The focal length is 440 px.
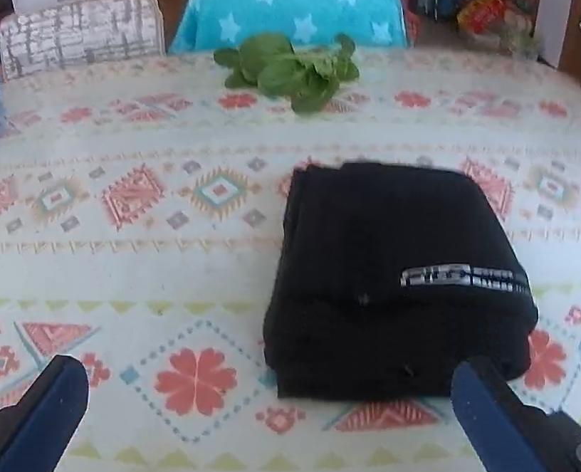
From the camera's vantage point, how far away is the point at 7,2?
1926 mm

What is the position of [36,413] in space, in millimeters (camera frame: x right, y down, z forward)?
(-57, 41, 81)

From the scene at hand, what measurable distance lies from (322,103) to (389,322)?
0.37 metres

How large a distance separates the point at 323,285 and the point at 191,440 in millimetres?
129

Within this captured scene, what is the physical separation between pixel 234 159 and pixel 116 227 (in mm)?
152

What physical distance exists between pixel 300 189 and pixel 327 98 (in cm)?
27.0

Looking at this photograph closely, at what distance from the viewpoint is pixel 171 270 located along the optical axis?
0.35m

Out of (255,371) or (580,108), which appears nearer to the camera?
(255,371)

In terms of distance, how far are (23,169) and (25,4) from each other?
223.8 cm

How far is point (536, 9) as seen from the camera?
2668 millimetres

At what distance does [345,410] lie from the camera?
0.26 meters

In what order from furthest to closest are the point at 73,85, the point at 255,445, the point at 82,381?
the point at 73,85 → the point at 255,445 → the point at 82,381

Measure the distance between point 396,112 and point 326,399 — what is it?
1.347 ft

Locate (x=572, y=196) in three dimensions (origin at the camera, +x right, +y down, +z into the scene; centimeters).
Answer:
(32.1, -4.3, 42.1)

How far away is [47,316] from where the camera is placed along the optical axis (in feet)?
1.02

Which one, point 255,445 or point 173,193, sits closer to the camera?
point 255,445

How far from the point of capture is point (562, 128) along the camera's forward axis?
1.773 feet

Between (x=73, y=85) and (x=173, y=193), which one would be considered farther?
(x=73, y=85)

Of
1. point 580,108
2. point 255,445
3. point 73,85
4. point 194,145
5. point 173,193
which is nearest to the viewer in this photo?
point 255,445

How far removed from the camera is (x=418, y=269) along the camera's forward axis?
0.27 m

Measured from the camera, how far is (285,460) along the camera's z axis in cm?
23.5

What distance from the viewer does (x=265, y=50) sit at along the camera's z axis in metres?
0.57

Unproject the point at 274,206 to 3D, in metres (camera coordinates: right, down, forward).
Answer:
(-0.015, -0.027, 0.410)
